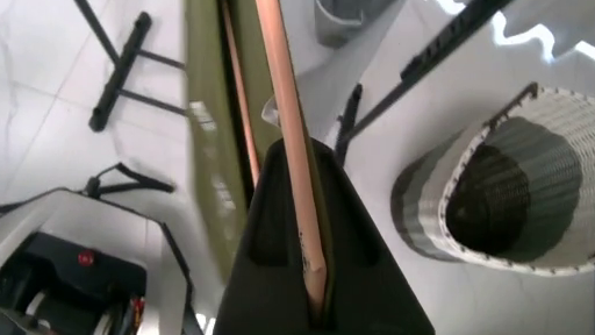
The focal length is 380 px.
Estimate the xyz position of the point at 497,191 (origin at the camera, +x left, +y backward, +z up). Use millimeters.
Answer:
(-597, -1170, -70)

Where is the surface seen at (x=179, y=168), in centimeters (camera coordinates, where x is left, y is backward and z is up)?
(35.2, -109.9, -0.1)

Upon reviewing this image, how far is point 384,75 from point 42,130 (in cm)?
109.0

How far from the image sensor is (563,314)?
1220 millimetres

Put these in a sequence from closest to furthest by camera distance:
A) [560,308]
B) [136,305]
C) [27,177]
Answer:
1. [136,305]
2. [27,177]
3. [560,308]

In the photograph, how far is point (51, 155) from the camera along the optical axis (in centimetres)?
103.6

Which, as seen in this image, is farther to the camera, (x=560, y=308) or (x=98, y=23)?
(x=560, y=308)

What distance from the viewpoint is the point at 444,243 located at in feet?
2.507

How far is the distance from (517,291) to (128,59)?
4.580 feet

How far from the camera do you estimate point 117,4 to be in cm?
117.6

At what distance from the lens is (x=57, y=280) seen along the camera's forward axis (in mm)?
782

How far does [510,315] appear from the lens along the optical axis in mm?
1187

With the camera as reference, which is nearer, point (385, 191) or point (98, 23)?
point (98, 23)

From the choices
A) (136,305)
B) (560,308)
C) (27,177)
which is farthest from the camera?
(560,308)

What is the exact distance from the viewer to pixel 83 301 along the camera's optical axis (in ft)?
2.614

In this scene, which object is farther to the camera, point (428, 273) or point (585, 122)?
point (428, 273)

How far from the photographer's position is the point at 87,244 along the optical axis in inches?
30.59

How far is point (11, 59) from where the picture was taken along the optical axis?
107.2 cm

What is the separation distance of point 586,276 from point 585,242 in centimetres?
59.5

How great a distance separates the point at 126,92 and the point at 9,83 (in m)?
0.349

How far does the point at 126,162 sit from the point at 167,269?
42.9 cm

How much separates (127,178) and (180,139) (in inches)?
7.65

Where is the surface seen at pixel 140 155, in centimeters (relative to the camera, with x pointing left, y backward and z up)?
(46.9, -108.5, 3.7)
